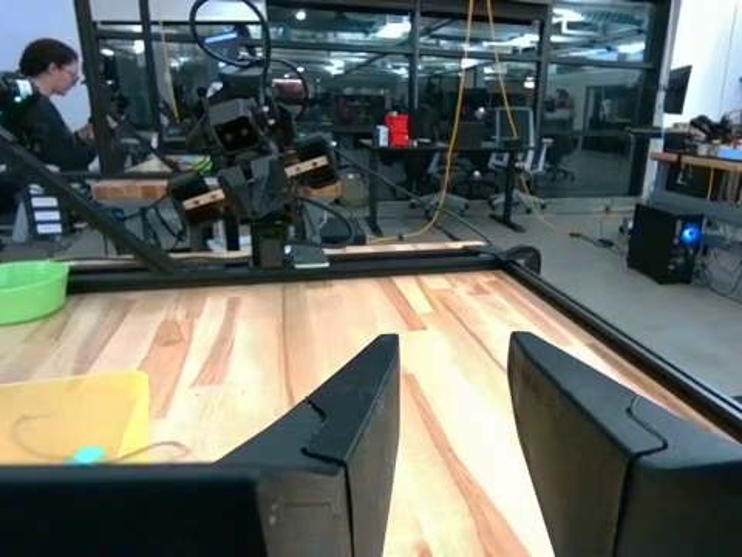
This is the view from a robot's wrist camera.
With the gripper as reference, the yellow bin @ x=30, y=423 sits to the left.
Moving straight along its axis, the tool tip reaches the level of the yellow bin after 17.9cm.
